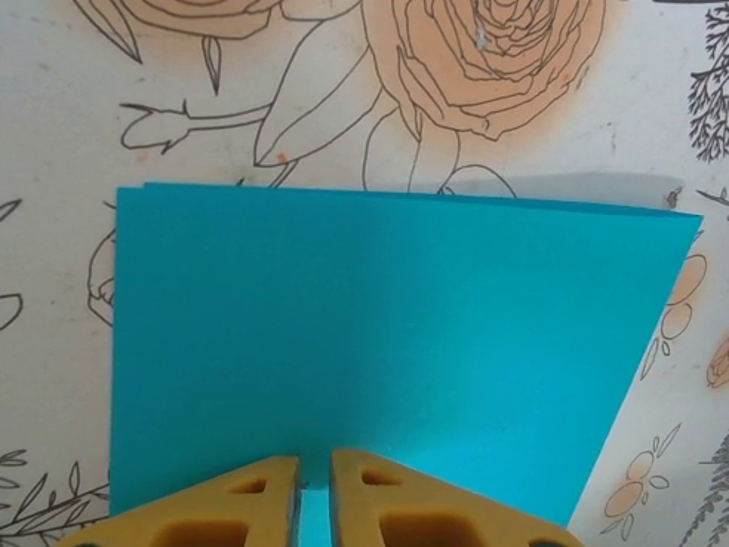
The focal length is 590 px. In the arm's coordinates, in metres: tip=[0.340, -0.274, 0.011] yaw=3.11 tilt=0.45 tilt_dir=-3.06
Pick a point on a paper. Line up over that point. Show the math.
Paper: pixel (397, 337)
Going straight down, the gripper lands at: (309, 473)
Gap right in the image ≈ 0.013 m
Gap up in the image ≈ 0.024 m
Image right, in the arm's axes = (cos(yaw), sin(yaw)) = (cos(3.11), sin(3.11)) = (-1.000, 0.032)
Image up, in the arm's axes = (-sin(yaw), cos(yaw)) = (-0.032, -1.000)
Move = gap right × image right + gap up × image up = 0.013 × (-1.000, 0.032) + 0.024 × (-0.032, -1.000) = (-0.014, -0.024) m
Target = tip + move = (0.340, -0.274) + (-0.014, -0.024) = (0.326, -0.298) m
Distance to move = √((-0.014)² + (-0.024)²) = 0.028 m
Lined up to begin with (within 0.02 m)? 0.028 ≥ 0.02, so no
